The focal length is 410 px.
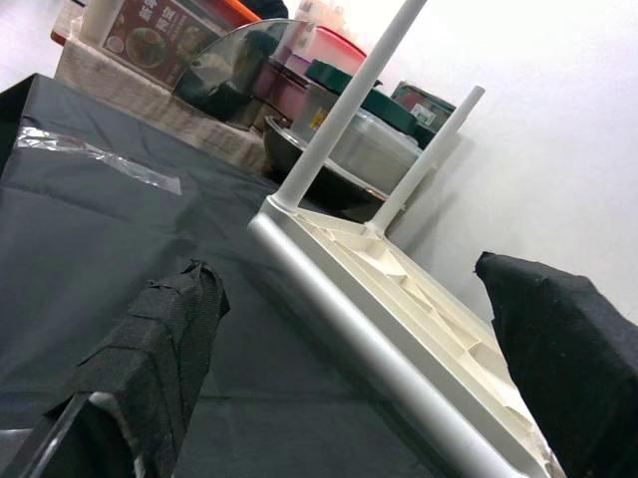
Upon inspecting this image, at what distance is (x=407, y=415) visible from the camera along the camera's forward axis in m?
0.37

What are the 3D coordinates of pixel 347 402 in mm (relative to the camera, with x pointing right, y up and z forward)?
(18, -137, 329)

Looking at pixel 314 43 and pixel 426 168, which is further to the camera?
pixel 314 43

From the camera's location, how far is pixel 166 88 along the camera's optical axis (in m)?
0.98

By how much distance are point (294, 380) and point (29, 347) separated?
0.582 ft

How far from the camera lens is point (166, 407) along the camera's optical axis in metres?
0.07

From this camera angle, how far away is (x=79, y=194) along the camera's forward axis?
0.35 m

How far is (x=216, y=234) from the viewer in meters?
0.45

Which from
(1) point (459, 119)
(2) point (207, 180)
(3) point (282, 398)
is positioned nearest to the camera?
(3) point (282, 398)

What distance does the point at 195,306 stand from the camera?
0.08 m

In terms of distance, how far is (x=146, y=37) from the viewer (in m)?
0.91

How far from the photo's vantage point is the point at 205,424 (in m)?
0.23

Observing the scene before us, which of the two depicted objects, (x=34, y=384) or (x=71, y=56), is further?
(x=71, y=56)

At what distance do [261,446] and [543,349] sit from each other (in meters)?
0.21

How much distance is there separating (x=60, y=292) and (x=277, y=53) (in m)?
1.02

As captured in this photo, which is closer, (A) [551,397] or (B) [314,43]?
(A) [551,397]

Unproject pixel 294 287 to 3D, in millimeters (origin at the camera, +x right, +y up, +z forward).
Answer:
(-36, -58, 460)

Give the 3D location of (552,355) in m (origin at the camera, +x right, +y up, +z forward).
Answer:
(0.042, -0.022, 0.075)

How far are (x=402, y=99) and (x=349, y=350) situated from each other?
87.6cm

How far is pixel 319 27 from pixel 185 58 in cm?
40.9

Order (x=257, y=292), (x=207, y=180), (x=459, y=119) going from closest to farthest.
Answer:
(x=257, y=292) < (x=207, y=180) < (x=459, y=119)

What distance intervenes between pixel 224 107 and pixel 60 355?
0.97 m

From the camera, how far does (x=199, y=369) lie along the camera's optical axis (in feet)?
0.28
